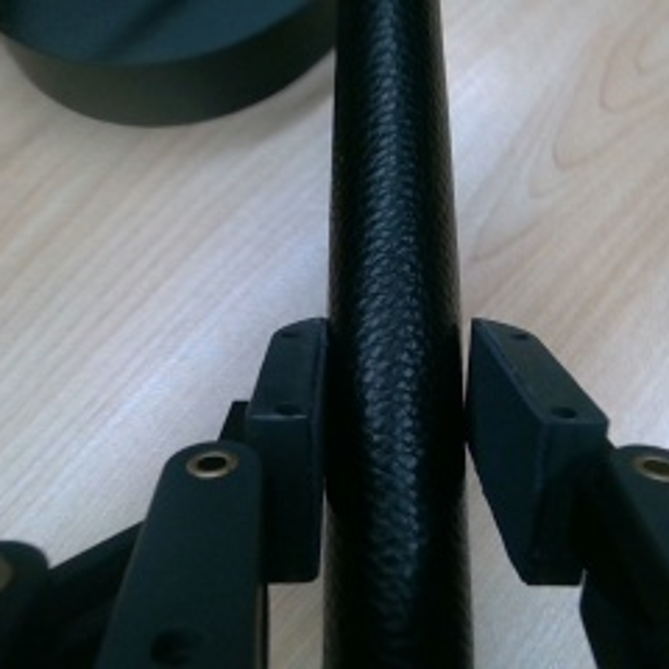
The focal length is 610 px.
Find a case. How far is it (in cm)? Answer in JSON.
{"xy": [391, 210], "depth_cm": 11.0}
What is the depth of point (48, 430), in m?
0.186
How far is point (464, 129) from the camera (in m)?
0.213
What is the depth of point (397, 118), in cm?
11.9
